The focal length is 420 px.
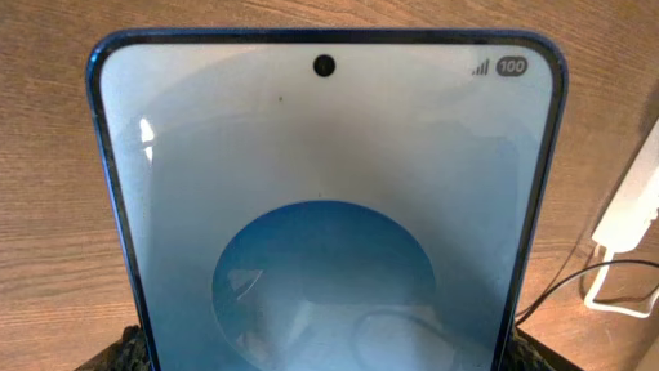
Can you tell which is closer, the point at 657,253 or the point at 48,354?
the point at 48,354

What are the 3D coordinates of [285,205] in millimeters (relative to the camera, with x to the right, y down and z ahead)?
(-8, 3, 72)

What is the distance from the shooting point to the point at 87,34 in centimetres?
18.8

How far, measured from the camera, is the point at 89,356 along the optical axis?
0.252 metres

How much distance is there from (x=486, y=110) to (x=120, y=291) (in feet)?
0.798

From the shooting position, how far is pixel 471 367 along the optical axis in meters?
0.084

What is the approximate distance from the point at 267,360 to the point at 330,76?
0.188 feet

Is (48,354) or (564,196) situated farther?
(564,196)

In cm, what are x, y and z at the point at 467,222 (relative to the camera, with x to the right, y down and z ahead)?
(2.4, 0.6, 7.2)

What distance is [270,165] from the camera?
0.070m

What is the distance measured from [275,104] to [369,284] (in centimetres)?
3.7

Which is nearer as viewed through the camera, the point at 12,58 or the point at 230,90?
the point at 230,90

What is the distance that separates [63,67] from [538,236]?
41.5 cm

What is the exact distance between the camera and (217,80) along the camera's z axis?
6.5 cm

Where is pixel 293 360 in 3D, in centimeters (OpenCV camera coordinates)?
(-0.7, 3.6, 8.4)

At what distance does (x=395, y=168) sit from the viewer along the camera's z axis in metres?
0.069

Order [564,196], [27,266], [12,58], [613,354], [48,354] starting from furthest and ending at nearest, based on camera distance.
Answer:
[613,354]
[564,196]
[48,354]
[27,266]
[12,58]

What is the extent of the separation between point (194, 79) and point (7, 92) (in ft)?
0.557

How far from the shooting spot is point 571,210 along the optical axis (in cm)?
42.6

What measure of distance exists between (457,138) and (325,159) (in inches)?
0.84

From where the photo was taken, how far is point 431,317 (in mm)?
80

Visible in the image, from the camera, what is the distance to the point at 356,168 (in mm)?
69

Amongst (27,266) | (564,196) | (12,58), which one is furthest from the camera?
(564,196)
